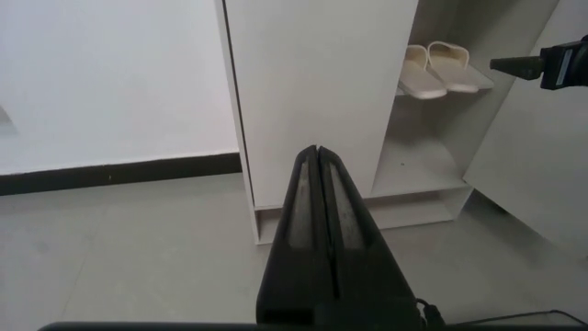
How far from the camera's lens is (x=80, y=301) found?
0.54m

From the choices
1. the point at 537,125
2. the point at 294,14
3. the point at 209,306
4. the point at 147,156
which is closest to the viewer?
the point at 294,14

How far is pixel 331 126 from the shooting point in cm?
42.2

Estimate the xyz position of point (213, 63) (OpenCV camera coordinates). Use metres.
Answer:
(-0.150, -0.200, 0.568)

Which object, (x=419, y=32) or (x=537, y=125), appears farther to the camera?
(x=419, y=32)

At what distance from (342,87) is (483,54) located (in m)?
0.30

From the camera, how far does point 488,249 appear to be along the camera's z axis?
0.61 meters

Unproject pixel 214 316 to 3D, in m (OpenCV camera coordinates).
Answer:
(-0.135, 0.258, 0.517)

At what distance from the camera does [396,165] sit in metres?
0.60

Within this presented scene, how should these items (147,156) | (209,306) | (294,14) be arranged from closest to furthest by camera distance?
1. (294,14)
2. (209,306)
3. (147,156)

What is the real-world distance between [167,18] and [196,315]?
20.36 inches

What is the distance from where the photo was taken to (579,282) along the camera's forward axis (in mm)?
564

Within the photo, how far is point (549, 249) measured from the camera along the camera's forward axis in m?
0.61

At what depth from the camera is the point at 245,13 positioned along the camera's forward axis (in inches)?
12.12

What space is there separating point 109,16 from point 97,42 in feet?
0.18

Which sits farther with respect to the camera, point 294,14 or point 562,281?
point 562,281

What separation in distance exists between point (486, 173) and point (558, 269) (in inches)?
10.81

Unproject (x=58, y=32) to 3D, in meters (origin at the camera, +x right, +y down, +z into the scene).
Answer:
(-0.397, -0.232, 0.502)

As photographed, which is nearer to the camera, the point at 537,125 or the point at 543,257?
the point at 537,125

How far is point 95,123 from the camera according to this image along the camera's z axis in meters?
0.61

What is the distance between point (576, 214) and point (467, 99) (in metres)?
0.25

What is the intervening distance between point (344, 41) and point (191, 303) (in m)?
0.50

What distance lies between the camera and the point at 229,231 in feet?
2.07
